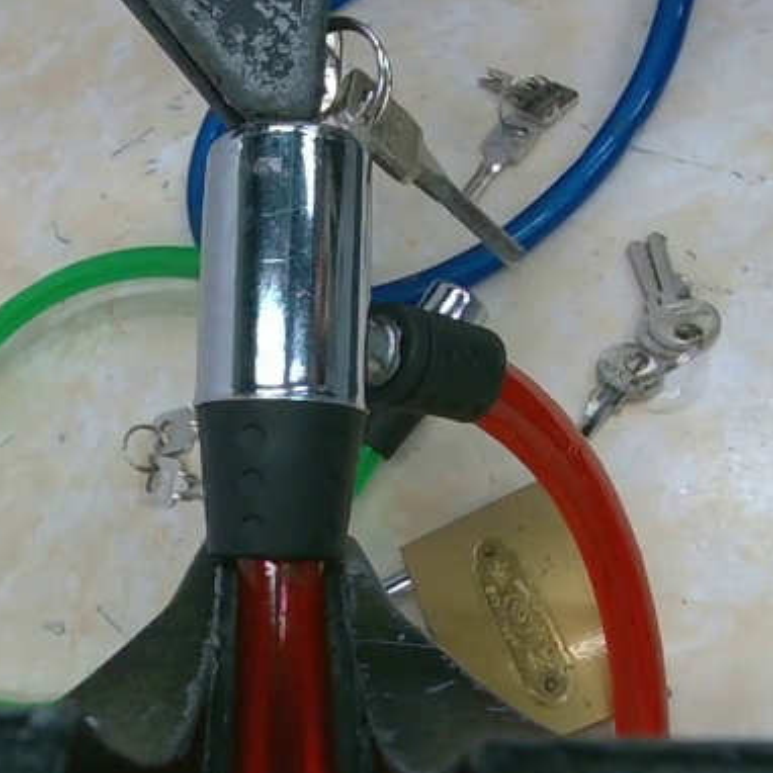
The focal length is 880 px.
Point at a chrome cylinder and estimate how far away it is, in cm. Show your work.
Pixel: (290, 168)
Edge pixels: (281, 399), (289, 122)
Apparent size = sqrt((289 - 281)**2 + (399 - 122)**2) = 277 px
True size ~ 3.9 cm
Depth = focal length * true size / apparent size = 880 * 3.9 / 277 = 12.4 cm
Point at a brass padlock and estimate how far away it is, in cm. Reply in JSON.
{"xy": [504, 597], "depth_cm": 23.8}
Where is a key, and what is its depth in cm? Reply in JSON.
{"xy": [391, 134], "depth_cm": 14.4}
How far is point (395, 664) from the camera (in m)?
0.09
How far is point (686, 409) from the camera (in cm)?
25.2
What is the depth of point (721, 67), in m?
0.29
